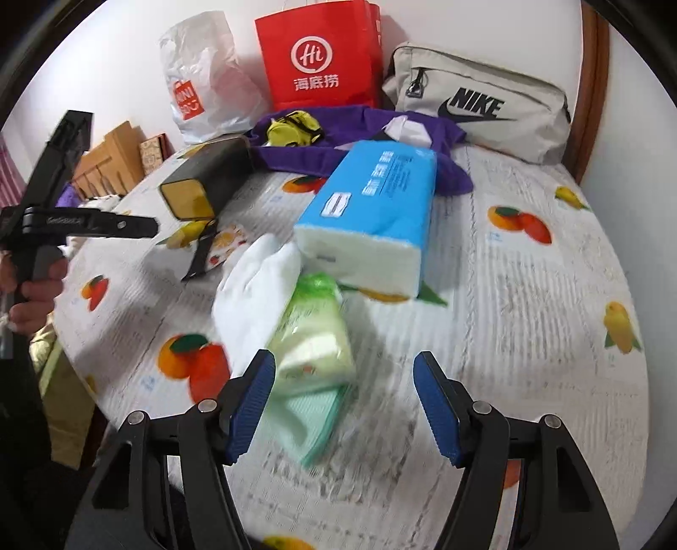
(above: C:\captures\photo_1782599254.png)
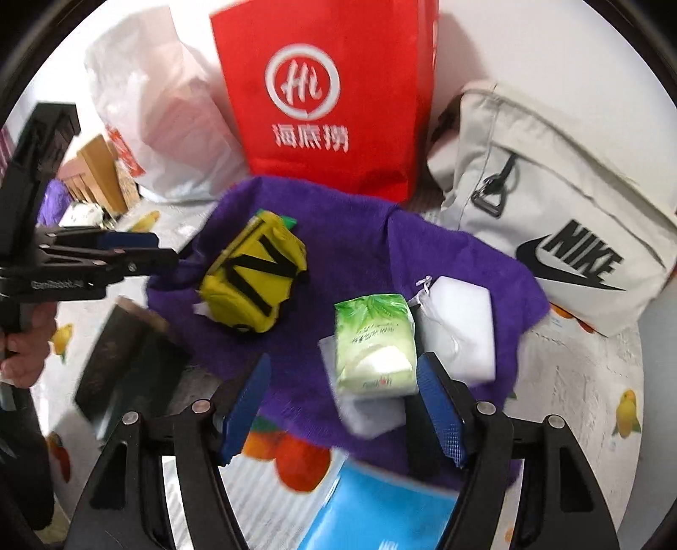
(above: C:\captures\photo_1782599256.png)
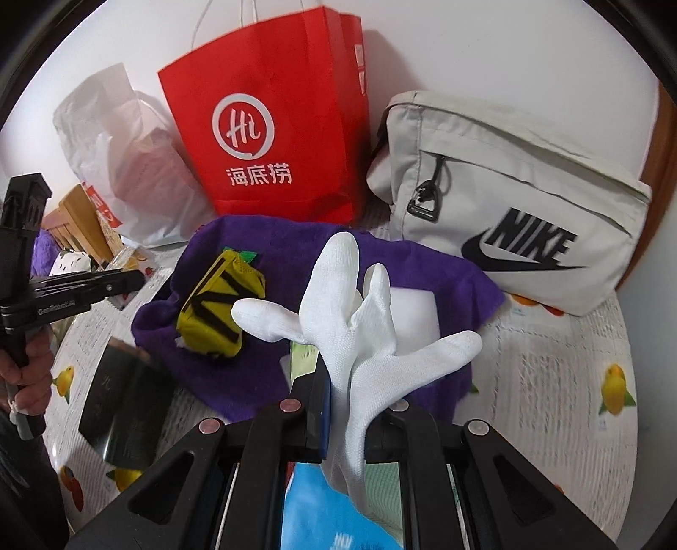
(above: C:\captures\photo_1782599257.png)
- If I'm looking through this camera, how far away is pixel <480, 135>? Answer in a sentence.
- From the viewpoint of this photo, pixel <480, 135> is 18.0 centimeters away.
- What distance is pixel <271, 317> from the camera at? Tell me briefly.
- Along the camera's viewing axis, pixel <271, 317> is 13.3 centimeters out.
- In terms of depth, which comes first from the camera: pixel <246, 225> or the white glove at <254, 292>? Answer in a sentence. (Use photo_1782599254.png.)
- Out of pixel <246, 225> and the white glove at <254, 292>, closest to the camera is the white glove at <254, 292>.
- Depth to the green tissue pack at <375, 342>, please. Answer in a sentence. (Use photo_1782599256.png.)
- The camera sees the green tissue pack at <375, 342> at a depth of 17.0 centimeters.
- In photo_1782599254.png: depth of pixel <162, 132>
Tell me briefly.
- Pixel <162, 132> is at a depth of 66.8 centimeters.
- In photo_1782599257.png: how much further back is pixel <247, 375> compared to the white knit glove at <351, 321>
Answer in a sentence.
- Pixel <247, 375> is farther from the camera than the white knit glove at <351, 321> by 11.2 centimeters.
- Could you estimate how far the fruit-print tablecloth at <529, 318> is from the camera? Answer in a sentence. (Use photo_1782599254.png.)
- The camera depth at the fruit-print tablecloth at <529, 318> is 17.0 centimeters.
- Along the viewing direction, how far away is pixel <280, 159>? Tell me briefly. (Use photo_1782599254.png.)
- Pixel <280, 159> appears at a camera distance of 31.7 centimeters.
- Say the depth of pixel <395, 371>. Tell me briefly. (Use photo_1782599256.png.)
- The camera is separated from pixel <395, 371> by 15.4 centimeters.
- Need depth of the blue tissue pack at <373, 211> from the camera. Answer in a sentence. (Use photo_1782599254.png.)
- The distance from the camera to the blue tissue pack at <373, 211> is 16.8 centimeters.
